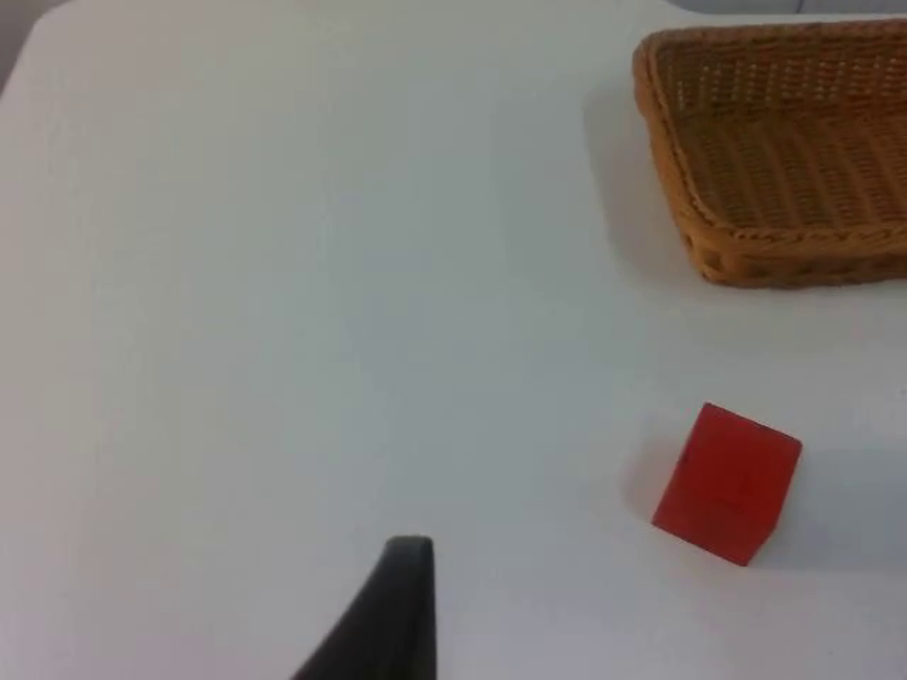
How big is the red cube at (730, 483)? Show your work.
Real size ≈ 6.6 cm
Endpoints: (702, 547), (758, 423)
Apparent size = sqrt((758 - 702)^2 + (547 - 423)^2) = 136 px
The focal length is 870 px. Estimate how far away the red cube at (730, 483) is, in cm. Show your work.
Depth = focal length * real size / apparent size = 870 * 6.6 / 136 = 42.2 cm
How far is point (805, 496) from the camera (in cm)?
44.6
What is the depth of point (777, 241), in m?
0.46
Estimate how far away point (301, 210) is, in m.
0.56
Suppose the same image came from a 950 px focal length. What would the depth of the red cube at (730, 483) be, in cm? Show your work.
Depth = focal length * real size / apparent size = 950 * 6.6 / 136 = 46.1 cm
